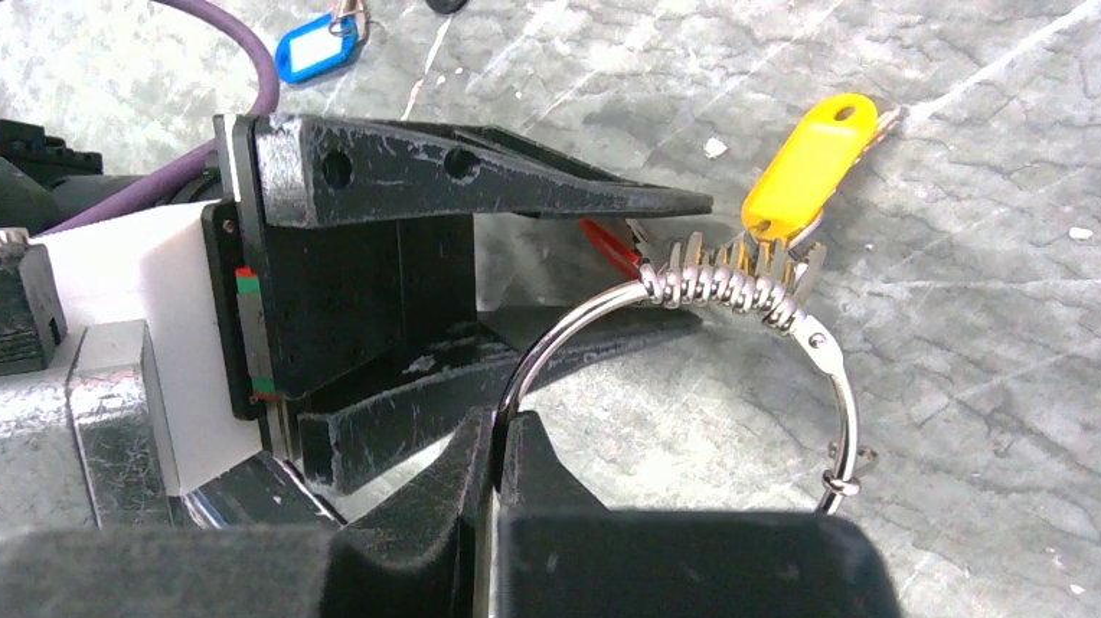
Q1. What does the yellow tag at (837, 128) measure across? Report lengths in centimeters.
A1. 1.8 cm.

